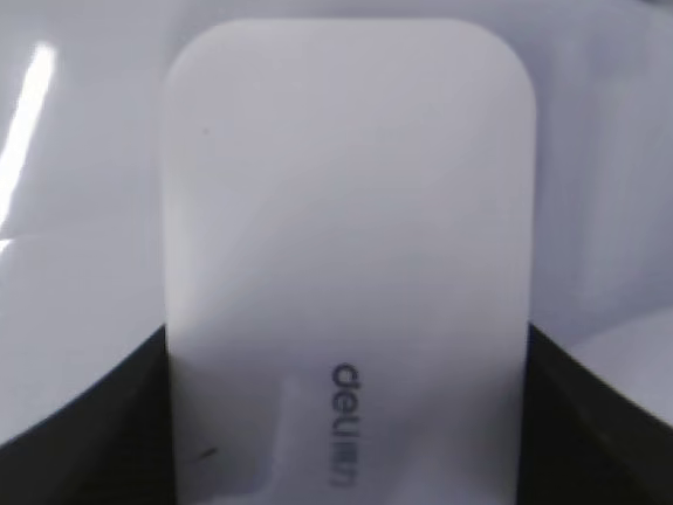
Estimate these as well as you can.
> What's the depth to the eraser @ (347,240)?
0.095 meters from the camera.
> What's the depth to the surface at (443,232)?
0.094 meters from the camera.
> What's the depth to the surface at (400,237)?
0.095 meters from the camera.
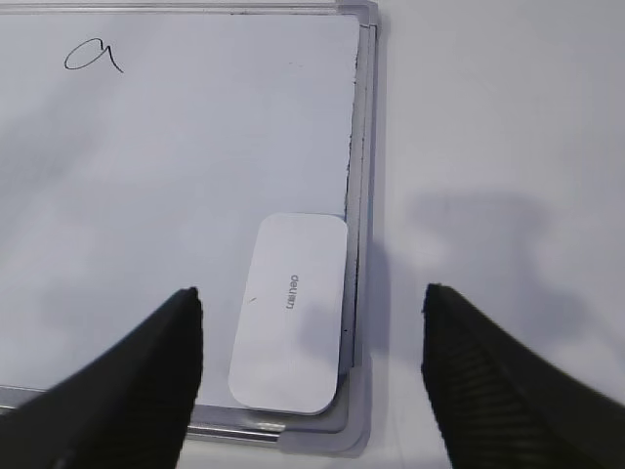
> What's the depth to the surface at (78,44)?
0.511 meters from the camera.
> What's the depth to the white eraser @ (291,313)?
0.292 meters from the camera.
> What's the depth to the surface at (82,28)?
0.527 meters from the camera.
